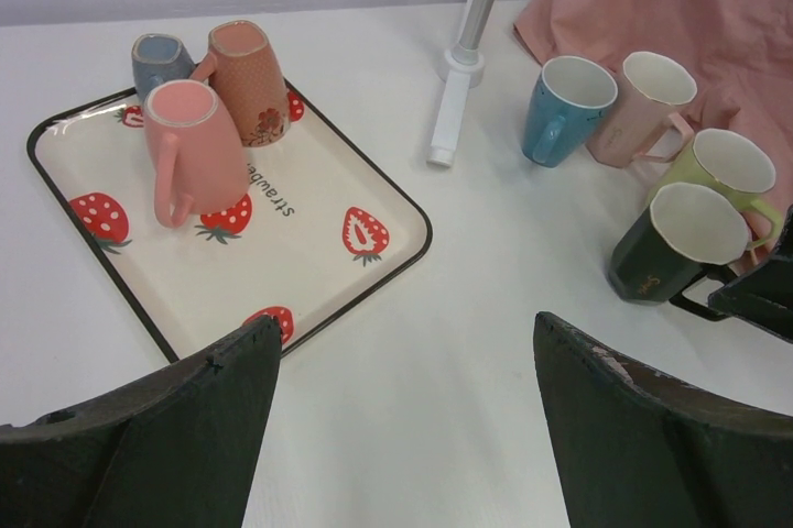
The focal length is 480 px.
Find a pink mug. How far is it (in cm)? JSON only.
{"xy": [192, 136], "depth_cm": 38.7}
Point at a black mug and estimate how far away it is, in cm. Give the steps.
Location: (687, 237)
Edge pixels: (637, 303), (721, 196)
Size in pixels = sqrt((721 - 637)**2 + (303 - 196)**2) = 136 px
Physical size ~ 12.1 cm
Distance from the camera = focal length * physical size / size in pixels = 480 * 12.1 / 136 = 42.7 cm
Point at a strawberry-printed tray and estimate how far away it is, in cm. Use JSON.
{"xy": [285, 257], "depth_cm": 44.8}
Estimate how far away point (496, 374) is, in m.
0.421
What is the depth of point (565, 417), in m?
0.118
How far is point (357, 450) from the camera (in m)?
0.373
